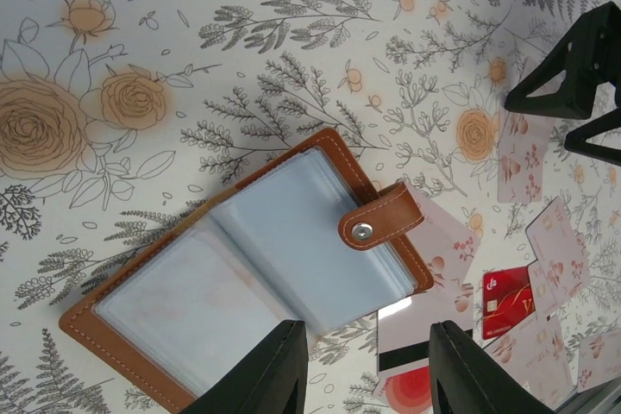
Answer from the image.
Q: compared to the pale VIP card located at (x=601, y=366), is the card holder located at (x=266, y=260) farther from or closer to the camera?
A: Closer.
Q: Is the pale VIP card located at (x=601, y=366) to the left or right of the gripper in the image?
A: Right.
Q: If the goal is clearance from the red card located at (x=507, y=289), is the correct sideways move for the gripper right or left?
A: Left.
